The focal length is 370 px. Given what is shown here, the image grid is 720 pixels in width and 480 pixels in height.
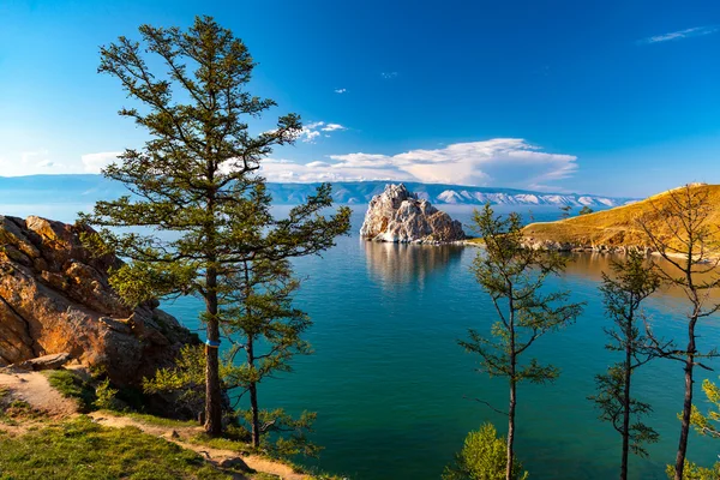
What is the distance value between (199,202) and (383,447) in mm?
24841

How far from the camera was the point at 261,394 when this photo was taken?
131 ft

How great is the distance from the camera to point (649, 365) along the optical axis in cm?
4769

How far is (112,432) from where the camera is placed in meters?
16.4

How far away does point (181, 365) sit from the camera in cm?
2106

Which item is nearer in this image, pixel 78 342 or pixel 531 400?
pixel 78 342

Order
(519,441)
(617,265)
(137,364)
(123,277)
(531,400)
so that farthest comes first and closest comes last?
(531,400) → (519,441) → (137,364) → (617,265) → (123,277)

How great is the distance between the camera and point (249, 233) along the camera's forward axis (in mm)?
15445

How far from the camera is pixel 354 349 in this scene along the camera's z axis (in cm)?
5150

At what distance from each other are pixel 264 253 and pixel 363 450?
21327 mm

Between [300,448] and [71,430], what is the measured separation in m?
15.8

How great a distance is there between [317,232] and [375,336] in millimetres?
42793

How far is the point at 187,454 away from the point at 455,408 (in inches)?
1125

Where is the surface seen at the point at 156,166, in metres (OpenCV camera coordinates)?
(-9.30, -3.37, 16.72)

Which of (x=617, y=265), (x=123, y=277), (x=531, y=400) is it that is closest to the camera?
(x=123, y=277)

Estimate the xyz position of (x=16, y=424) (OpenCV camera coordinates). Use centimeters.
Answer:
(-1522, 815, 1619)

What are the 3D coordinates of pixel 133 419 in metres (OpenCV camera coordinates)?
(-12.46, 9.88, 20.14)

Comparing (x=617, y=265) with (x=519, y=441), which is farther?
(x=519, y=441)

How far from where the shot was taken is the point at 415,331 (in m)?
60.0

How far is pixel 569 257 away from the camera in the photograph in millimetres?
21281

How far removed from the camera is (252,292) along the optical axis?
69.6ft

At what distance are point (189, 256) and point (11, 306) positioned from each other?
19.6 m
